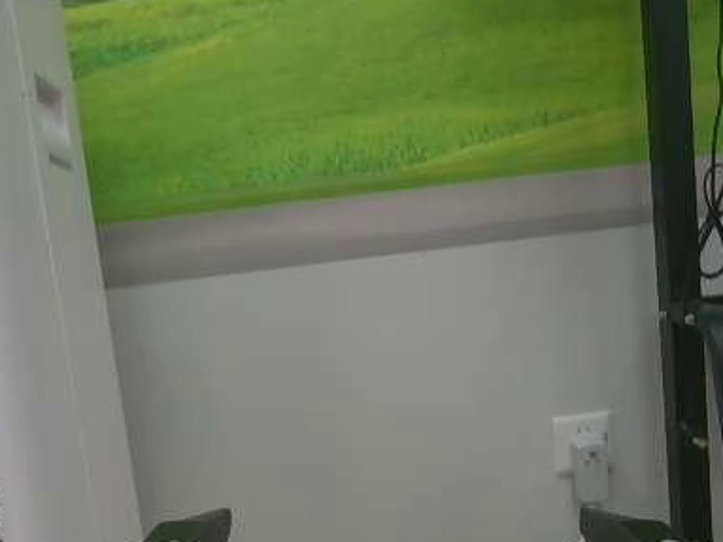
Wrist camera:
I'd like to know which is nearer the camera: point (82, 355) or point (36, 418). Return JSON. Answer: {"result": "point (36, 418)"}
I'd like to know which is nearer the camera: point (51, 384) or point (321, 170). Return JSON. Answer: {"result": "point (51, 384)"}
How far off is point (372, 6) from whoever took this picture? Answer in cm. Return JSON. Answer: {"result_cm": 103.0}
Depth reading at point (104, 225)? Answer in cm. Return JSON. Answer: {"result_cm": 101.0}
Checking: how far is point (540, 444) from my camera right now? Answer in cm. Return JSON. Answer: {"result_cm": 105.7}
